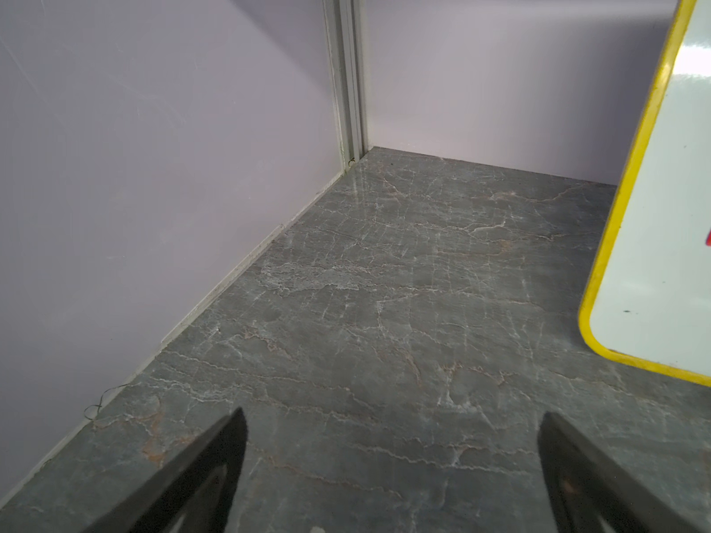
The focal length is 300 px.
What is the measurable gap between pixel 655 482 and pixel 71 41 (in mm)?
398

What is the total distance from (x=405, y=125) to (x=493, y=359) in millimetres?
349

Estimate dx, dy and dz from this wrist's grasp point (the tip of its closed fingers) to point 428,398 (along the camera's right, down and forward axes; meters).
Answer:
(0.039, 0.030, 0.093)

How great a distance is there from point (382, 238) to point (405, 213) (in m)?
0.049

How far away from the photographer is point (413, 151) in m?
0.454

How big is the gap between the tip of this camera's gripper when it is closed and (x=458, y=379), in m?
0.118

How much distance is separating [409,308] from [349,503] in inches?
4.96

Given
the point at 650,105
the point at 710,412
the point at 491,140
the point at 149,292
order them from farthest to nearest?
1. the point at 491,140
2. the point at 149,292
3. the point at 710,412
4. the point at 650,105

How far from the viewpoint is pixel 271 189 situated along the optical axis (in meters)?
0.351

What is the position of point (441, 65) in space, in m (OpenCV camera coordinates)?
(0.111, -0.240, 0.368)

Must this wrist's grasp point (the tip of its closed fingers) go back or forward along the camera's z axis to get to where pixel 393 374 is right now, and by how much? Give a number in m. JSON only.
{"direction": "forward", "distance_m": 0.107}

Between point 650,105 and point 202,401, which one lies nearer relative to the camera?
point 650,105

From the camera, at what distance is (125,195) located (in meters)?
0.230

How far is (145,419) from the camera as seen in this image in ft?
0.665

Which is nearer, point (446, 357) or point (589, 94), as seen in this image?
point (446, 357)

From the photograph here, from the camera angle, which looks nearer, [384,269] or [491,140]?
[384,269]

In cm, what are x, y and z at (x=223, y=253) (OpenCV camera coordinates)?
(-12.9, -1.2, 30.9)

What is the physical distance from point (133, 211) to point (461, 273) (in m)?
0.263

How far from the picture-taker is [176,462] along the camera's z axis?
0.252 feet

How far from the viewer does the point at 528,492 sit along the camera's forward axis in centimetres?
14.9

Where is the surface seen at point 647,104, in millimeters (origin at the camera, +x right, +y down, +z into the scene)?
(142, -74, 132)

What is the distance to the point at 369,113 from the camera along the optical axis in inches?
17.78

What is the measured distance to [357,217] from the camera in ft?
1.102

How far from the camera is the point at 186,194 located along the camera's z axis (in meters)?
0.269

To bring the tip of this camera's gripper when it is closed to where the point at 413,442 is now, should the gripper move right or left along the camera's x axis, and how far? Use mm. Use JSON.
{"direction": "right", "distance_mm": 26}

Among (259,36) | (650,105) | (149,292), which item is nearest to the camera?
(650,105)

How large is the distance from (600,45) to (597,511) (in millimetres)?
399
